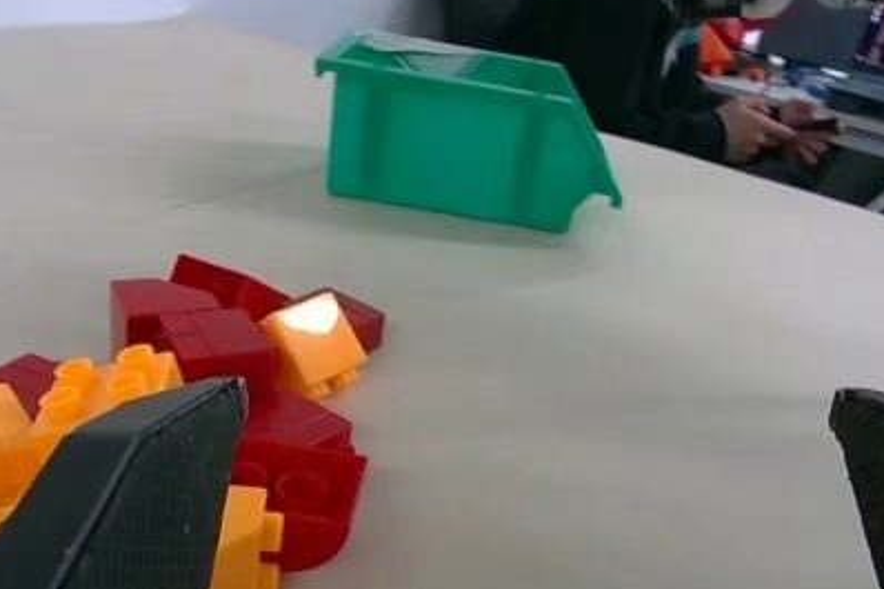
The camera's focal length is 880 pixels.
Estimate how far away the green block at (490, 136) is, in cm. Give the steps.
Physical span ≈ 14.9 cm
Opposite edges: (333, 109), (605, 156)
Span in pixels = √((605 - 333)² + (156 - 109)²) = 276 px
Distance from the camera = focal length × physical span / span in pixels = 880 × 14.9 / 276 = 47.5 cm
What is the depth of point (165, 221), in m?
0.43
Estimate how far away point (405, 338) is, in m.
0.35
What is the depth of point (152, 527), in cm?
7.4
